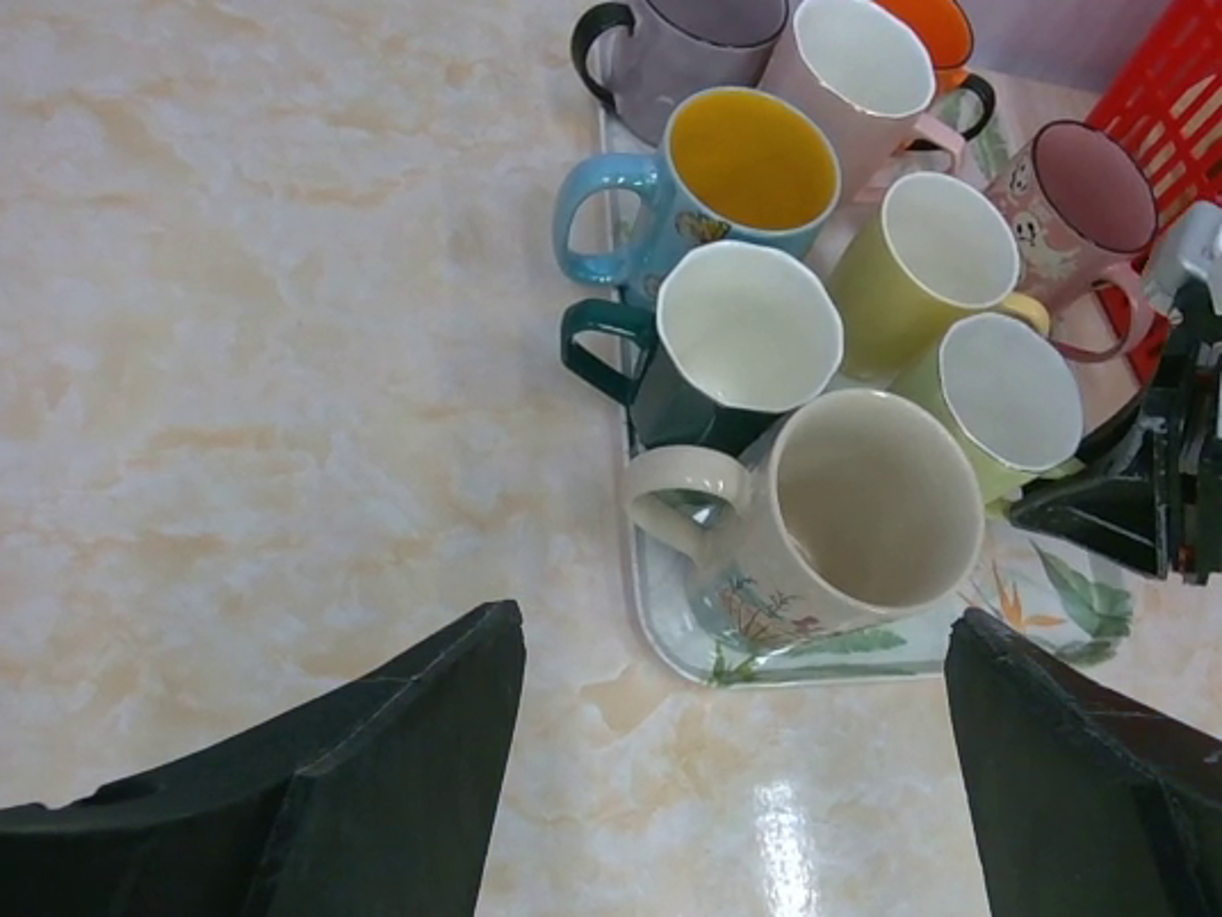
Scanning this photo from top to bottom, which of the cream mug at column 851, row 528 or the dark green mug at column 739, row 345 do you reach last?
The cream mug.
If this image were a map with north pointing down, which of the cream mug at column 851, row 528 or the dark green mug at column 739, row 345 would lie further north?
The cream mug.
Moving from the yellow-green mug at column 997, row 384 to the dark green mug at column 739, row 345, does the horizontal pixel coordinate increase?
No.
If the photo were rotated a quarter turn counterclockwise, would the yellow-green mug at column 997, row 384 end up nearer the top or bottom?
Top.
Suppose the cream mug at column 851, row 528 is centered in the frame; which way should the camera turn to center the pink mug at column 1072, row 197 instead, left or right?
Right.
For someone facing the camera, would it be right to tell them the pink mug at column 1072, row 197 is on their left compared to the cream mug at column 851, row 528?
Yes.
